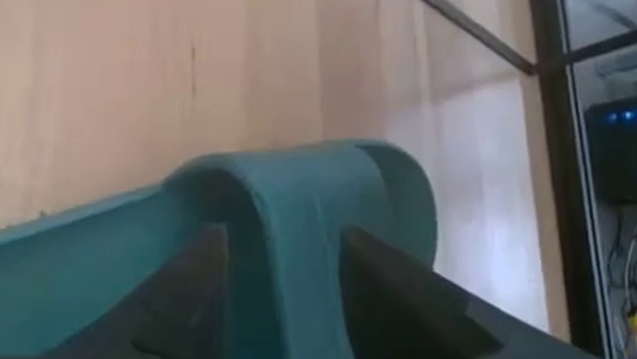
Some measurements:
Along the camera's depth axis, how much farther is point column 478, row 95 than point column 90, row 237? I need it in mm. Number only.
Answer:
218
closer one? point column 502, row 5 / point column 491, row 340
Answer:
point column 491, row 340
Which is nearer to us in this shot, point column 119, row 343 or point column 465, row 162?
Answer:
point column 119, row 343
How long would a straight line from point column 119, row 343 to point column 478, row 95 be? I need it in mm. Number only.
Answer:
349
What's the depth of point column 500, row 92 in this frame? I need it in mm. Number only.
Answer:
397
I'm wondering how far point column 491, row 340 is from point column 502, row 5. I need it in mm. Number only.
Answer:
396
